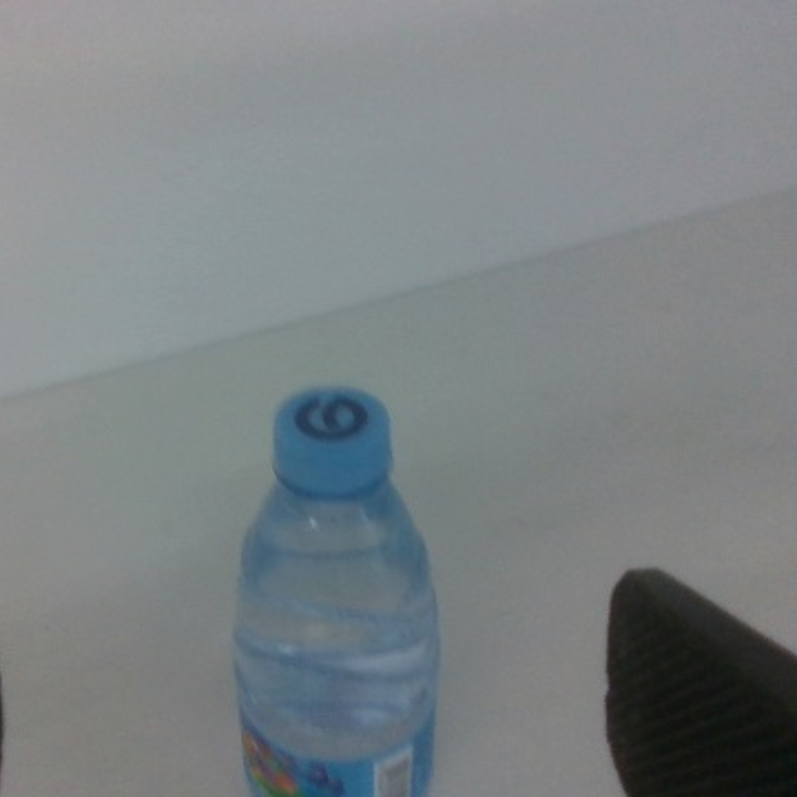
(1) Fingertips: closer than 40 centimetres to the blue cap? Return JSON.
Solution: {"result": true}
